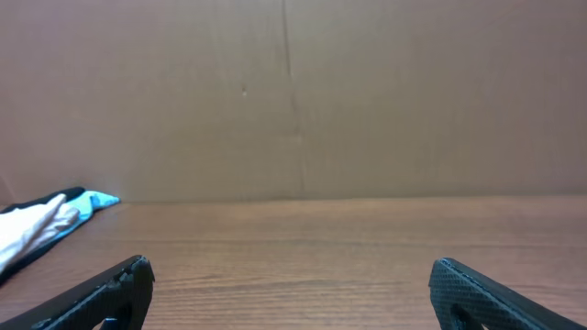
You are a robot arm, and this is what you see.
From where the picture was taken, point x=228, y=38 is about 0.59 m away.
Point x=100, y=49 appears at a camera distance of 0.63 m.
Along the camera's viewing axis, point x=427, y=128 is 0.59 m out.
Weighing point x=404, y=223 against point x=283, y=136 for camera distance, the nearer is point x=404, y=223.
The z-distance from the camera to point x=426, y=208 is 0.57 m.
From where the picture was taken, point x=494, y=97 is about 0.55 m away.
